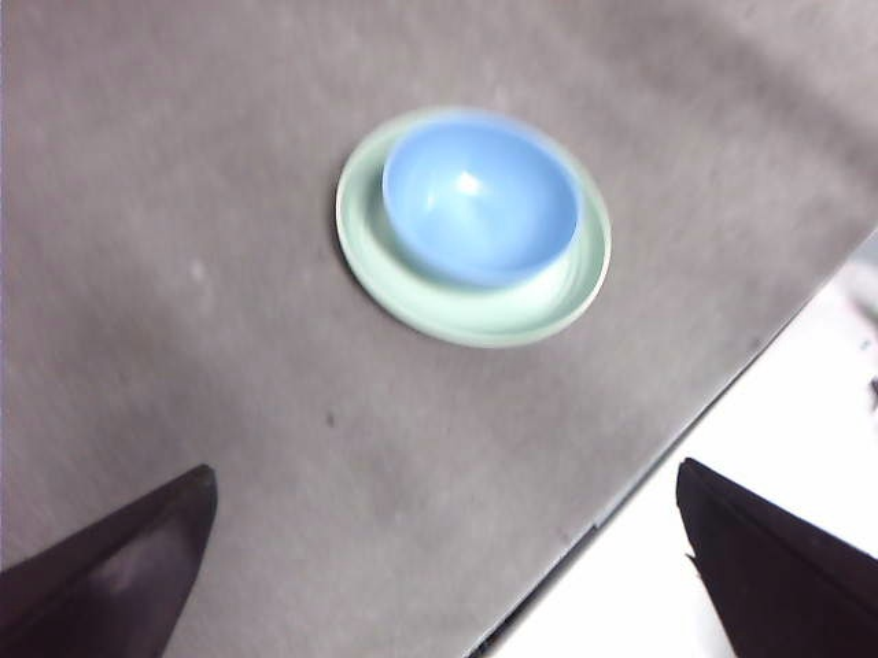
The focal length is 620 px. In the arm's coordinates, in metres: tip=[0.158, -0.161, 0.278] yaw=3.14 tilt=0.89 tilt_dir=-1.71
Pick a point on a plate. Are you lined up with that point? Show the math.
Plate: pixel (548, 303)
Where the gripper would land if lowered straight down: (378, 614)
Error right in the image ≈ 0.111 m
Error up in the image ≈ 0.203 m
Image right, in the arm's axes = (cos(yaw), sin(yaw)) = (cos(3.14), sin(3.14)) = (-1.000, 0.002)
Image up, in the arm's axes = (-sin(yaw), cos(yaw)) = (-0.002, -1.000)
Move = error right × image right + error up × image up = 0.111 × (-1.000, 0.002) + 0.203 × (-0.002, -1.000) = (-0.111, -0.203) m
Target = tip + move = (0.158, -0.161) + (-0.111, -0.203) = (0.047, -0.364) m
Distance to move = √((-0.111)² + (-0.203)²) = 0.231 m
Lined up (within 0.02 m)? 0.231 ≥ 0.02, so no
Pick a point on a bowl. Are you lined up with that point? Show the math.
Bowl: pixel (479, 199)
Where the gripper would land if lowered straight down: (378, 614)
Error right in the image ≈ 0.061 m
Error up in the image ≈ 0.286 m
Image right, in the arm's axes = (cos(yaw), sin(yaw)) = (cos(3.14), sin(3.14)) = (-1.000, 0.002)
Image up, in the arm's axes = (-sin(yaw), cos(yaw)) = (-0.002, -1.000)
Move = error right × image right + error up × image up = 0.061 × (-1.000, 0.002) + 0.286 × (-0.002, -1.000) = (-0.062, -0.286) m
Target = tip + move = (0.158, -0.161) + (-0.062, -0.286) = (0.096, -0.447) m
Distance to move = √((-0.062)² + (-0.286)²) = 0.293 m
Lined up (within 0.02 m)? 0.293 ≥ 0.02, so no
